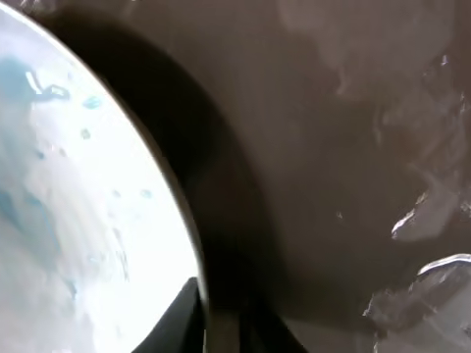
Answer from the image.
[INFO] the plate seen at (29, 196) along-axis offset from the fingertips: 0.024 metres
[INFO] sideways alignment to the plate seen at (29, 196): 0.066 metres to the left
